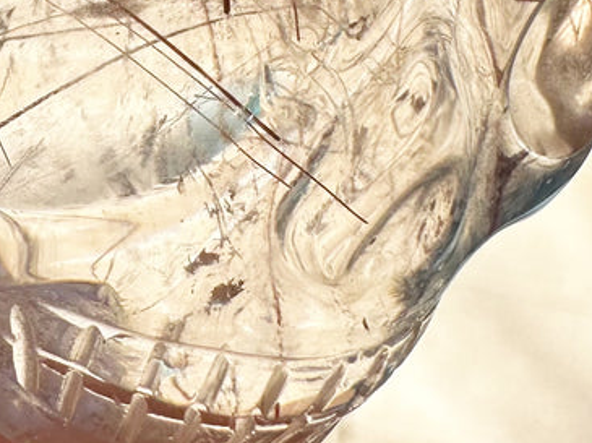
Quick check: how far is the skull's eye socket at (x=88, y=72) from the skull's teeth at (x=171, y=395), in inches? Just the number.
0.7

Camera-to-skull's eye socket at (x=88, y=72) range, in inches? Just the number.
4.6

